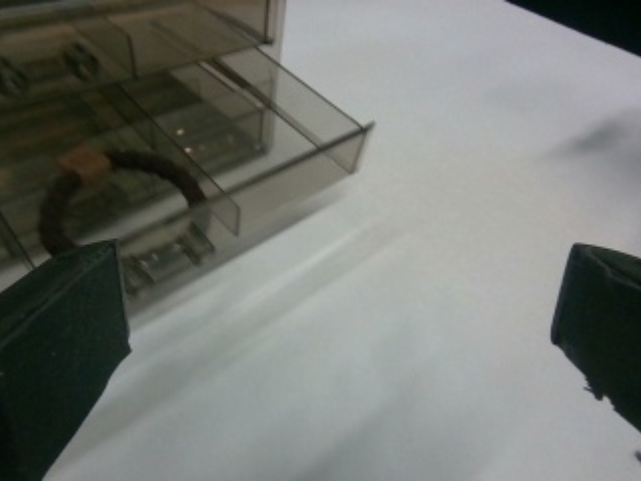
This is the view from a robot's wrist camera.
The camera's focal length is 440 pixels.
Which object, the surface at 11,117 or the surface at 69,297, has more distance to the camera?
The surface at 11,117.
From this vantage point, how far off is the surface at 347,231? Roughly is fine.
Approx. 24 cm.
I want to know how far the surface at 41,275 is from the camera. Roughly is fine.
Approx. 7 cm.
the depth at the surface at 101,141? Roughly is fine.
Approx. 18 cm.
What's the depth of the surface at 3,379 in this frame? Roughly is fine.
Approx. 5 cm.
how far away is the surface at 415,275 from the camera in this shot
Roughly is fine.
Approx. 23 cm.
